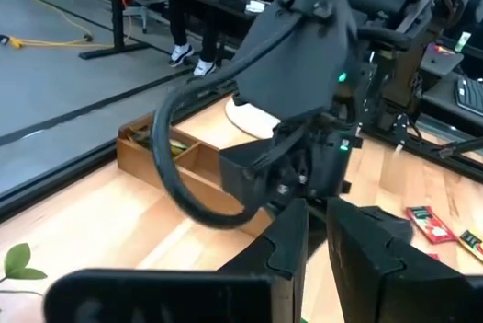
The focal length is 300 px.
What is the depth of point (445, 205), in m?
0.571
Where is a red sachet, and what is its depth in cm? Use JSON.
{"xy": [432, 226], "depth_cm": 49.8}
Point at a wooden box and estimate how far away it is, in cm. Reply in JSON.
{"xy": [197, 160], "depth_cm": 45.2}
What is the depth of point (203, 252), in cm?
34.8
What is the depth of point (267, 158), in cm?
20.3
